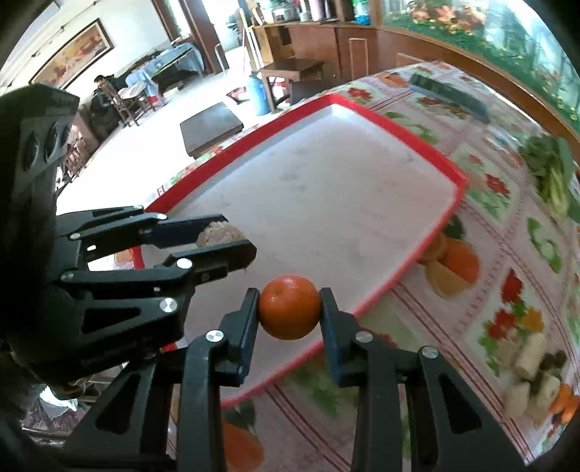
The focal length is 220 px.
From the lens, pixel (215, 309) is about 17 centimeters away.
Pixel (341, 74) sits 109 centimeters from the camera.
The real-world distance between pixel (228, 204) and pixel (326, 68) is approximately 142 centimeters.
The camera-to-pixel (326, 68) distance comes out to 111 centimeters.
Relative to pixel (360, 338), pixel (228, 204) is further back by 14 centimeters.
